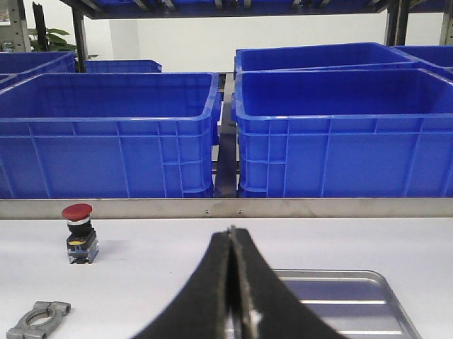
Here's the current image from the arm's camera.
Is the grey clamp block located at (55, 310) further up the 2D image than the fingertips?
no
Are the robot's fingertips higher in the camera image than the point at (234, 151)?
no
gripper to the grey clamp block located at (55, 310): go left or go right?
left
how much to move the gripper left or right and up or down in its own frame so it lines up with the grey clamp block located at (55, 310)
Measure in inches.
left: 7.4 in and down: 8.4 in
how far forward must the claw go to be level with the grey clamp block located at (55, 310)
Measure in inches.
7.9 in
